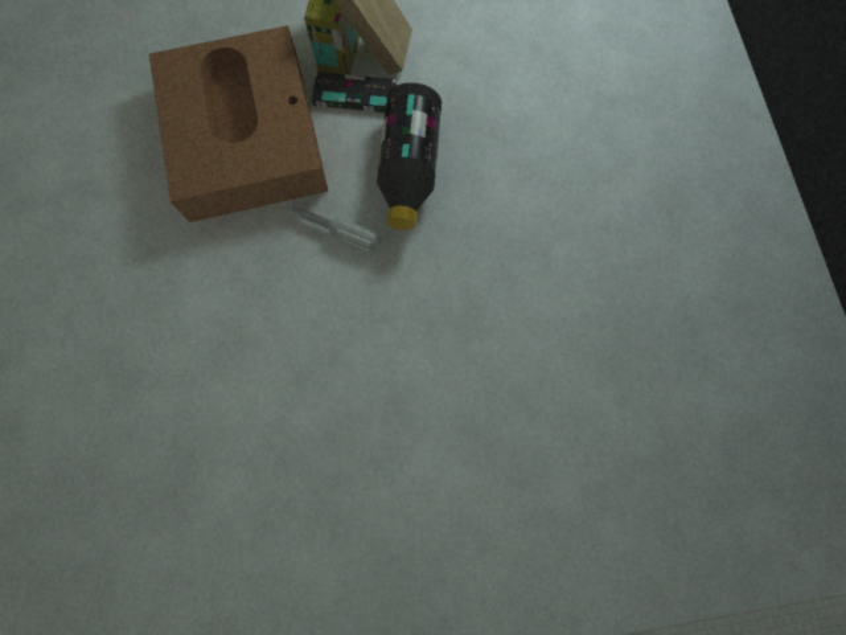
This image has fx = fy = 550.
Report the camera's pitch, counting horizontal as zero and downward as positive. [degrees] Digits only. 75
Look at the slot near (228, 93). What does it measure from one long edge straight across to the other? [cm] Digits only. 5
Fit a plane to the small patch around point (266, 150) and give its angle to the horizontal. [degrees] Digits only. 0
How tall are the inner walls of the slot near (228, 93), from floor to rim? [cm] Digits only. 3
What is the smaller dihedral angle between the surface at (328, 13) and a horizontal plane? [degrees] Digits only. 2
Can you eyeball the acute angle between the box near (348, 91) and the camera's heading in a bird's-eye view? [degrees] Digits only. 84
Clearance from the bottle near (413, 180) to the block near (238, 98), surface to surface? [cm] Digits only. 6
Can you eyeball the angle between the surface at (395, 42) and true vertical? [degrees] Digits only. 28
